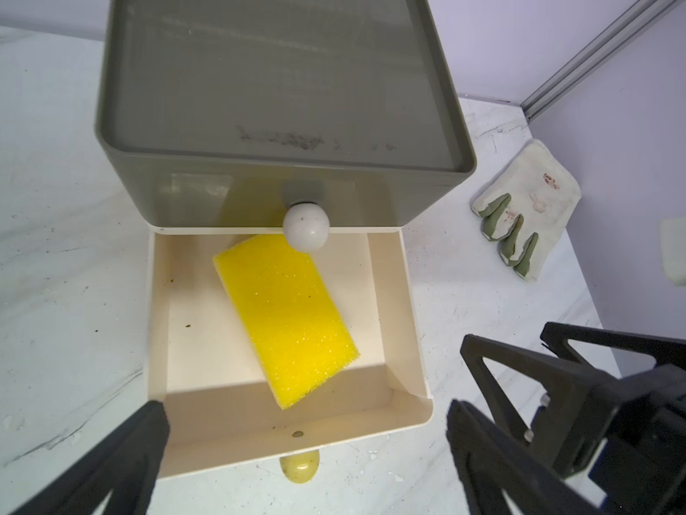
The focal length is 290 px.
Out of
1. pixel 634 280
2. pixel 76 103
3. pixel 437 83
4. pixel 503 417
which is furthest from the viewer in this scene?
pixel 634 280

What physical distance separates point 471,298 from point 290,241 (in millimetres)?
347

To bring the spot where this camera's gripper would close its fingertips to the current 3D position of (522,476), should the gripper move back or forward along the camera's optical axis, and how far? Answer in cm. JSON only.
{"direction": "back", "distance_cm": 2.5}

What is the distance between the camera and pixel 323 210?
175 mm

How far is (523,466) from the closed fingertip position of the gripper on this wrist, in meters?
0.057

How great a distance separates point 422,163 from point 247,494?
31.1 centimetres

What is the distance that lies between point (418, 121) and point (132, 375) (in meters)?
0.321

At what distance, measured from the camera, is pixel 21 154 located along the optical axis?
0.272 meters

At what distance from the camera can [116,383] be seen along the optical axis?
0.252 m

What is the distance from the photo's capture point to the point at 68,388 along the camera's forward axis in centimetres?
23.7

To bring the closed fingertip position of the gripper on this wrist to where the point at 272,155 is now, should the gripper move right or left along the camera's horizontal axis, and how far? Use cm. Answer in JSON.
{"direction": "left", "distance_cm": 2.5}

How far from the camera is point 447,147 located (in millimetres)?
191

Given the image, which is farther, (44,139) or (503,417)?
(44,139)

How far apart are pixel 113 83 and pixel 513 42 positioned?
61.7cm

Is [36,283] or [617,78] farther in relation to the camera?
[617,78]

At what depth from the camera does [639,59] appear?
1.700 feet

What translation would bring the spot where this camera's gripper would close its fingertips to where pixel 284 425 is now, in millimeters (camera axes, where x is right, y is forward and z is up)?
(-38, 136, -78)

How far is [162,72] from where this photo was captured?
0.135 metres

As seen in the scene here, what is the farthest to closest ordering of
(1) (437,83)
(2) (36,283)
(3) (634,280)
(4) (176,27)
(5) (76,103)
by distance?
(3) (634,280) > (5) (76,103) > (2) (36,283) > (1) (437,83) > (4) (176,27)

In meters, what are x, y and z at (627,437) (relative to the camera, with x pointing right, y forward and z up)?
(0.123, 0.142, -0.073)

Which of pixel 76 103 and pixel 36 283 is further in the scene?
pixel 76 103

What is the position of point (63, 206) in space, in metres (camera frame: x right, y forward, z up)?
(-0.298, 0.275, 0.051)

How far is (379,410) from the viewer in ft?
0.856

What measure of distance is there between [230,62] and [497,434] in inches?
7.46

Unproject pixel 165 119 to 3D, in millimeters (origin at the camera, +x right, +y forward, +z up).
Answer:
(-85, 128, 62)

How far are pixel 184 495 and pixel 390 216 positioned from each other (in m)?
0.293

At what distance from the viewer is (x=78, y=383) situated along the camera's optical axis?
24.1 centimetres
